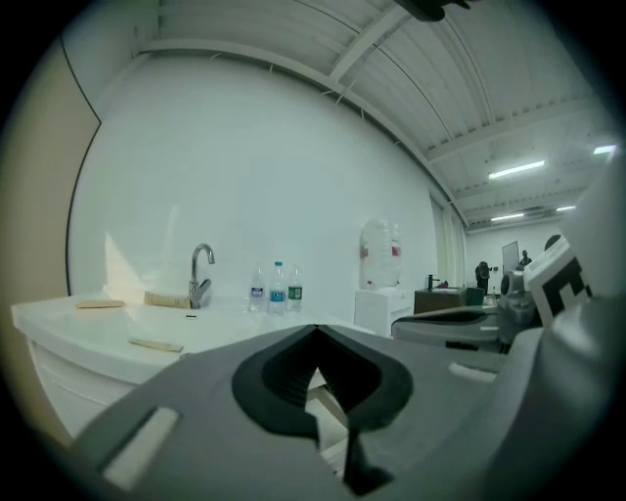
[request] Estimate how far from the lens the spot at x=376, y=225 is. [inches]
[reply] 35.4
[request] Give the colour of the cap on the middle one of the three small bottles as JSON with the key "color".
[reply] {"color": "blue"}
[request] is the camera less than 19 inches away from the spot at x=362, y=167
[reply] Nope.
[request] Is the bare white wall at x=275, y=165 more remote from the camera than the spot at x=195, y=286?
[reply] Yep.
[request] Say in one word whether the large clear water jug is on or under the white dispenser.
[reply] On
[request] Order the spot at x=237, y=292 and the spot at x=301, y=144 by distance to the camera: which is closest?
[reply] spot at x=237, y=292
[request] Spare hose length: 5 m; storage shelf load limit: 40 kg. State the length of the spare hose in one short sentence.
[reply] The spare hose is 5 m long.
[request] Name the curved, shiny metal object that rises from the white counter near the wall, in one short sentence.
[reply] It is a faucet.
